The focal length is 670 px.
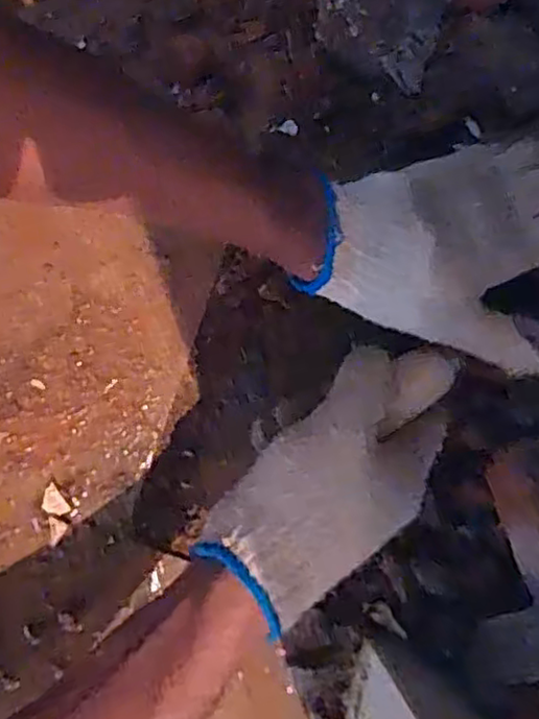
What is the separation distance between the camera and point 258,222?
1.524ft

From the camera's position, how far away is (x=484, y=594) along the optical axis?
1.509 feet

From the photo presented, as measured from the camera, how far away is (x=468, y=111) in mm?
436

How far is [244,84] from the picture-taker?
0.44 metres

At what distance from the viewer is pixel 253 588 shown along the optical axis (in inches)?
13.43

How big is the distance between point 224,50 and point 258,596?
33.1cm

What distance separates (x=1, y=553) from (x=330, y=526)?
22.4 cm

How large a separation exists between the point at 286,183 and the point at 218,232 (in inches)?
2.35

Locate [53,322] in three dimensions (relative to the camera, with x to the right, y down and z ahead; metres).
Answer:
(-0.145, -0.026, 0.443)

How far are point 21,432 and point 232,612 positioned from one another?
0.19 metres

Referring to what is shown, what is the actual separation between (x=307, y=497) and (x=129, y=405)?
156 millimetres

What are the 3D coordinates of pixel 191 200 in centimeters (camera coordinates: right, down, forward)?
(-5.4, -11.1, 44.8)

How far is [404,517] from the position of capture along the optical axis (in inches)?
15.41

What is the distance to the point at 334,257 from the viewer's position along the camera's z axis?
0.35m

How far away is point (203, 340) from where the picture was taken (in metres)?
0.47

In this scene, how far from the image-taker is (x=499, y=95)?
1.392 ft

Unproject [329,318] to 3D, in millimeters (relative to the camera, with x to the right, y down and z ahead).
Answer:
(38, -32, 465)

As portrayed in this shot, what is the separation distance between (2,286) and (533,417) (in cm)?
35.3
